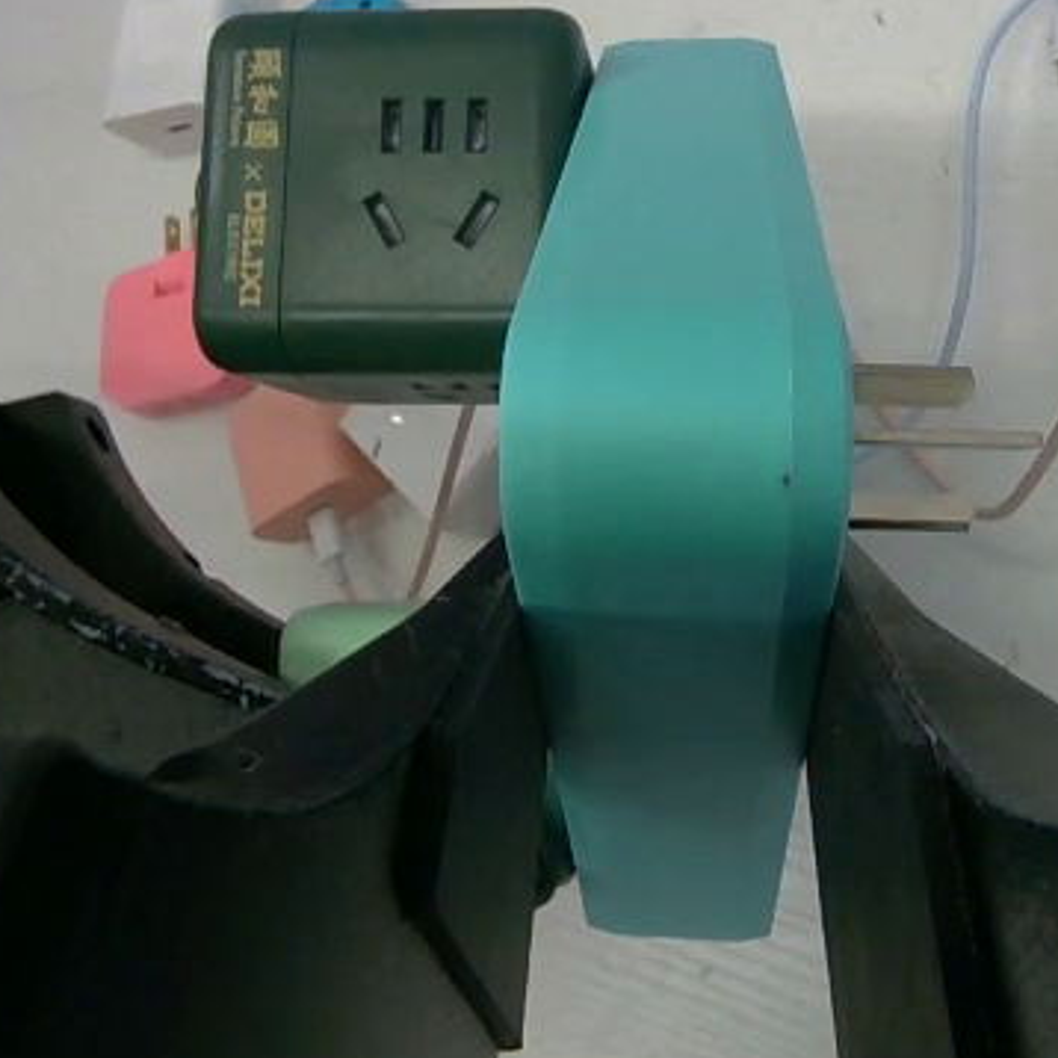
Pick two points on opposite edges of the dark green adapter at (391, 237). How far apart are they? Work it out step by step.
Physical size ≈ 5.6 cm
Edge pixels: (387, 391), (397, 13)
Size in pixels = √((397 − 387)² + (391 − 13)²) = 378 px
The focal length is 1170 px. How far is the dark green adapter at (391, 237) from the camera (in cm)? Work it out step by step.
Distance from the camera = focal length × physical size ÷ size in pixels = 1170 × 5.6 ÷ 378 = 17.3 cm
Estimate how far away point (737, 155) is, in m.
0.147
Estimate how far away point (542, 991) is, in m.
0.316
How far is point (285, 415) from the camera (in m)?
0.362
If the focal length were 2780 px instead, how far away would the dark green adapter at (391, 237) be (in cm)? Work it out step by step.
Distance from the camera = focal length × physical size ÷ size in pixels = 2780 × 5.6 ÷ 378 = 41.2 cm
